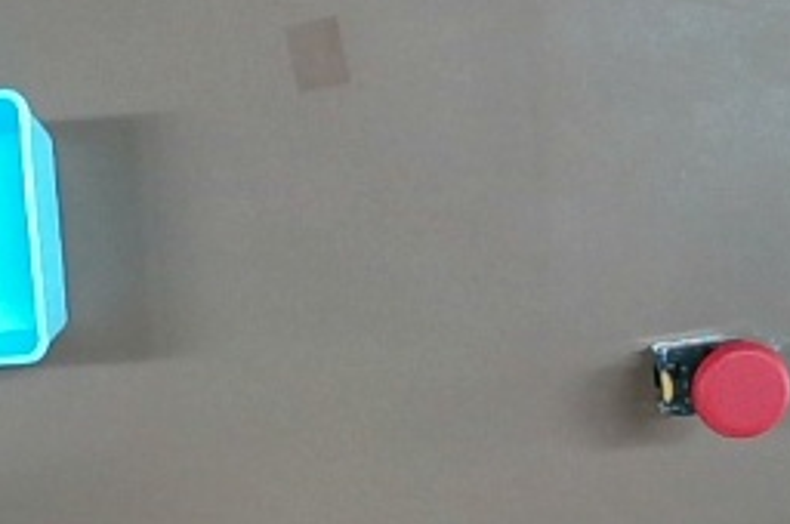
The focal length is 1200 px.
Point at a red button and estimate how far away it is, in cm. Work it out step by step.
Pixel: (739, 393)
Opposite edges: (742, 340), (742, 436)
Span in pixels = 436 - 340 = 96 px
Actual span: about 3.8 cm
Depth = focal length * actual span / span in pixels = 1200 * 3.8 / 96 = 47.5 cm
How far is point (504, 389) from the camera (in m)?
0.547
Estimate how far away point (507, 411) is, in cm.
54.8
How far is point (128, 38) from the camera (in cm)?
53.2
